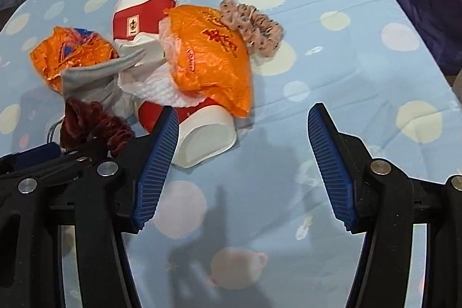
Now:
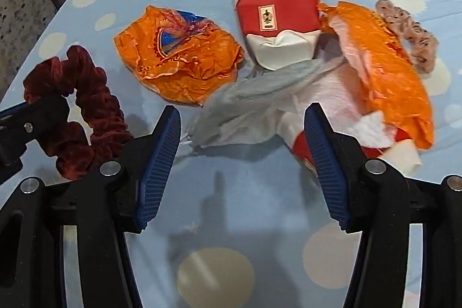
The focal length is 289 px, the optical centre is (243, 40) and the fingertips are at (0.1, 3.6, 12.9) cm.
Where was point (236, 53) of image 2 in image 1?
[110, 55]
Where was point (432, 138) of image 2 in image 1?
[244, 106]
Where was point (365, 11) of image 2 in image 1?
[199, 9]
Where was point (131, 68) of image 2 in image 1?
[41, 74]
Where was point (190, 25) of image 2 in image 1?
[83, 38]
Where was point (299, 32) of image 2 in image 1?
[153, 34]
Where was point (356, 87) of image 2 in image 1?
[172, 67]
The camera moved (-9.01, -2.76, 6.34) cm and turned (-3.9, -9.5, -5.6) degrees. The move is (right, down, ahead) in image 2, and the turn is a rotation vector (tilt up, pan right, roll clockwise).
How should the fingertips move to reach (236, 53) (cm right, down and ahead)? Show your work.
Same point in image 1: (110, 55)
Lens distortion: too large to triangulate
Estimated depth ≈ 25.6 cm
Right of the camera = (x - centre x) * depth / focal length = (236 - 243) * 25.6 / 289 = -0.6 cm
Down from the camera = (y - centre y) * depth / focal length = (53 - 40) * 25.6 / 289 = 1.2 cm
From the fingertips = (right, down, depth) - fingertips = (-0.6, 1.2, 25.6) - (0.1, 3.6, 12.9) = (-0.7, -2.4, 12.7) cm
Would the fingertips close on that exact spot? no
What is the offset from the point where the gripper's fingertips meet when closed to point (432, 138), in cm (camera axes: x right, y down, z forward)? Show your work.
Same point in image 1: (244, 106)
Lens distortion: too large to triangulate
Estimated depth ≈ 15.0 cm
Right of the camera ≈ 12.2 cm
Down from the camera ≈ 6.3 cm
From the fingertips = (right, down, depth) - fingertips = (12.2, 6.3, 15.0) - (0.1, 3.6, 12.9) = (12.1, 2.7, 2.1) cm
Would the fingertips close on that exact spot? no
